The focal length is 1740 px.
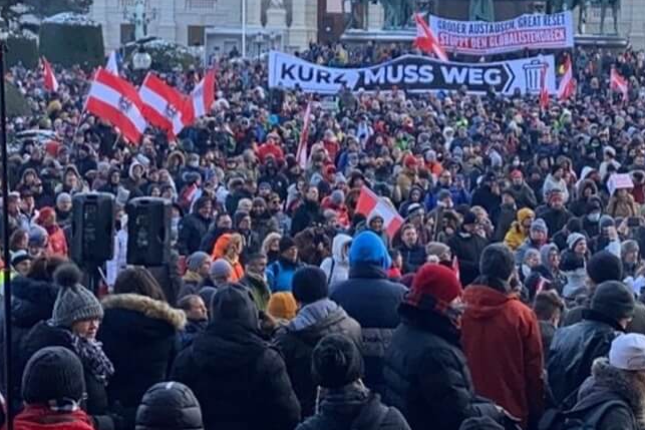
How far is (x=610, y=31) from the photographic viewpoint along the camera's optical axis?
70964mm

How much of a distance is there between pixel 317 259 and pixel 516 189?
624cm

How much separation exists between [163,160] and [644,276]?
10.5 m

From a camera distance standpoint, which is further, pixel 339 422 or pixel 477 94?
pixel 477 94

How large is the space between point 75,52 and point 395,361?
42.3 metres

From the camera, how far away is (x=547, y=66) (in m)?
22.9

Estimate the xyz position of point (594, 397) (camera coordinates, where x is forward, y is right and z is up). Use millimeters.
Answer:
(6503, 1016, -682)

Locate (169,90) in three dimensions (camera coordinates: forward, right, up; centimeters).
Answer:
(2158, -190, 154)

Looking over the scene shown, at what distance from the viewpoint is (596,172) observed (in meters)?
18.8

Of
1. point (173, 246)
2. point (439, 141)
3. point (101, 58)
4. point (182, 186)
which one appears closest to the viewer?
point (173, 246)

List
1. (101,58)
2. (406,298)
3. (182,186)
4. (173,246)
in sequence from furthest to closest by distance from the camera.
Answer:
(101,58) → (182,186) → (173,246) → (406,298)

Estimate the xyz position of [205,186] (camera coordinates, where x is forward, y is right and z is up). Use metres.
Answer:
(17.11, -1.15, 0.28)

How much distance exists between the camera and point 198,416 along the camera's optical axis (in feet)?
20.0

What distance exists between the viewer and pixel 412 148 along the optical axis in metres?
22.5

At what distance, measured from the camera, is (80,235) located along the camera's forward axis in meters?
10.7

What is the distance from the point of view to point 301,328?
785cm

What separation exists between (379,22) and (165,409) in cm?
6451

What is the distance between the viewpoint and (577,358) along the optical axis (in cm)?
762

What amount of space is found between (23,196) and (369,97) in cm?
1351

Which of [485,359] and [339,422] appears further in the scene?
[485,359]

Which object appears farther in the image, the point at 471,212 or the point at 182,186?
the point at 182,186

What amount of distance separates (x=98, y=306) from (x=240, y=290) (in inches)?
24.9

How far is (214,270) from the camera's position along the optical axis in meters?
10.2
